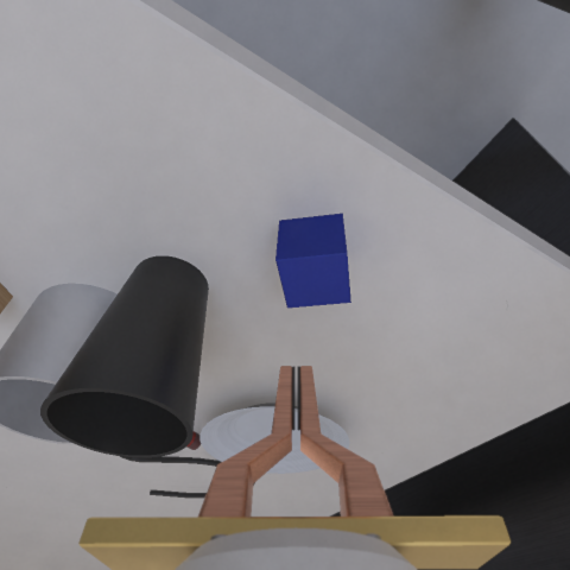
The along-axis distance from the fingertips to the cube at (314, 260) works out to 0.08 m.
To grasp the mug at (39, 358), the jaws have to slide left.
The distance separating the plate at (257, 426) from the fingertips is 0.30 m.
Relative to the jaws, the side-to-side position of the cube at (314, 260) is 0.01 m to the right.
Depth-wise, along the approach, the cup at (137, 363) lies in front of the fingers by 0.03 m.
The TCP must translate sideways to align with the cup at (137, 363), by 0.08 m to the left.
